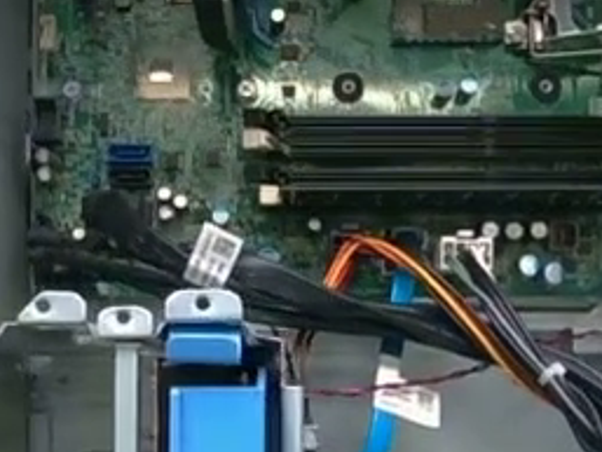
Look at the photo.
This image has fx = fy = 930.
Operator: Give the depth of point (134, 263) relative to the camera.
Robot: Roughly 11.6 inches
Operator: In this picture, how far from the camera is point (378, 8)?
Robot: Roughly 14.5 inches
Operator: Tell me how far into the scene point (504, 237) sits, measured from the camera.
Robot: Roughly 13.9 inches
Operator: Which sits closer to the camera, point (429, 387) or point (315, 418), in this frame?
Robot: Point (429, 387)
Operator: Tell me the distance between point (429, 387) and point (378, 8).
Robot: Roughly 5.9 inches
